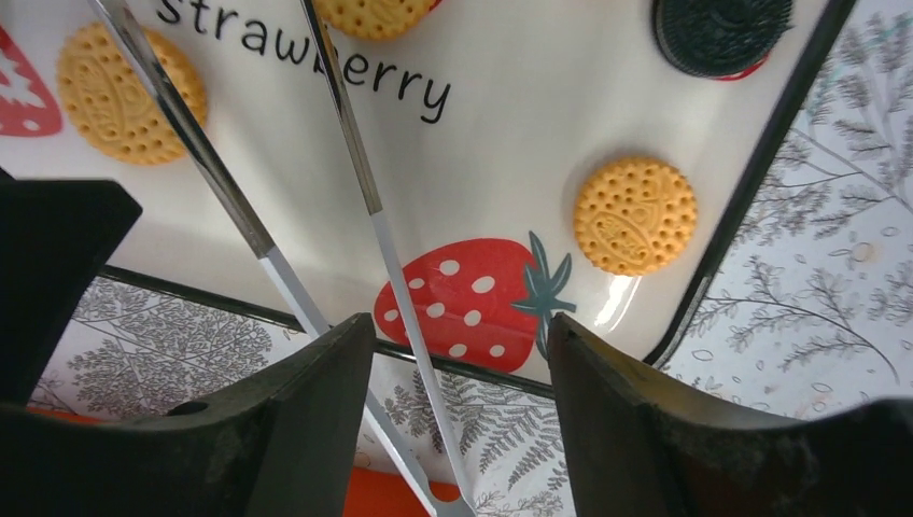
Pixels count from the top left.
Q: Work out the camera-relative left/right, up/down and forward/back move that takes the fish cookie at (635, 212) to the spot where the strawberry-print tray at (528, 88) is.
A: Left 4.3 centimeters, up 4.7 centimeters, back 0.5 centimeters.
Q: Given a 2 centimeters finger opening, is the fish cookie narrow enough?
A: No.
